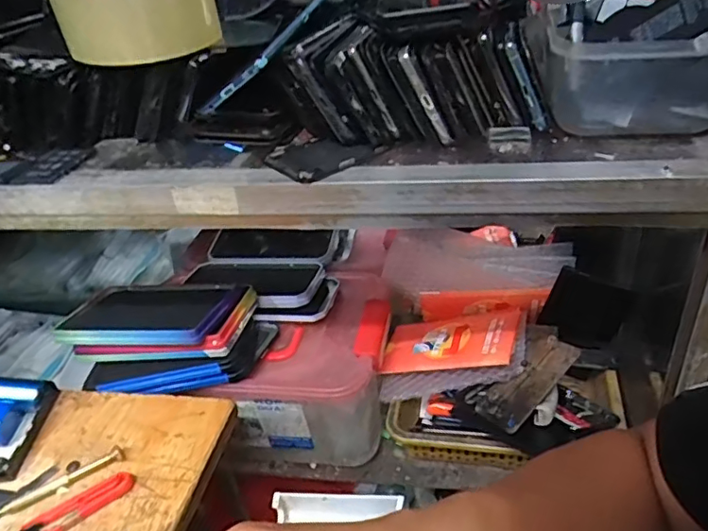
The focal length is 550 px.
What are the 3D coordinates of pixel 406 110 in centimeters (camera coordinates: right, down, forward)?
(3.8, -11.2, 39.3)

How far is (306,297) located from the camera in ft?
2.154

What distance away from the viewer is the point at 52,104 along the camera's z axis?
458 mm

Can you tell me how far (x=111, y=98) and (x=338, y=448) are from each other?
1.406 ft

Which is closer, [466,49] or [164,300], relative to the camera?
[466,49]

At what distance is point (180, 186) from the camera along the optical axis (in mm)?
409

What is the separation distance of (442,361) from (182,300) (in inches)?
11.83

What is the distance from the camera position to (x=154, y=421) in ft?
1.739

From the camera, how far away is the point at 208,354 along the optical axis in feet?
1.896

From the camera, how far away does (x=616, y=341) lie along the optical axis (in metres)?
0.608

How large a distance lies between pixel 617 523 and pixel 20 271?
3.034 ft

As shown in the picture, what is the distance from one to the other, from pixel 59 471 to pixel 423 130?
422 millimetres

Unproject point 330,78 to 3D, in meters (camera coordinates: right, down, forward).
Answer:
(-0.016, -0.130, 0.385)

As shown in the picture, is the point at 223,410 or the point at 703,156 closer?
the point at 703,156

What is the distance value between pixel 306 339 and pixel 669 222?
1.335 feet

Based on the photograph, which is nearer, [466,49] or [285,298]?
[466,49]

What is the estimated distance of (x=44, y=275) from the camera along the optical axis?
0.880 meters

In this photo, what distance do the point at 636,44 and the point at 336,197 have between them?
0.707 feet

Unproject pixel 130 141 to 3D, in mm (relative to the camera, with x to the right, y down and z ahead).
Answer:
(-189, -106, 484)

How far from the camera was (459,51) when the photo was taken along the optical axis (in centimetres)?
38.0

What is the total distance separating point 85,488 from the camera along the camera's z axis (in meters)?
0.480

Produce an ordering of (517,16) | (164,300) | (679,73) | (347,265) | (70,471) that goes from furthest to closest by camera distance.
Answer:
(347,265)
(164,300)
(70,471)
(517,16)
(679,73)

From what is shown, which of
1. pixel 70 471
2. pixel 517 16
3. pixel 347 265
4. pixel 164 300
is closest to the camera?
pixel 517 16
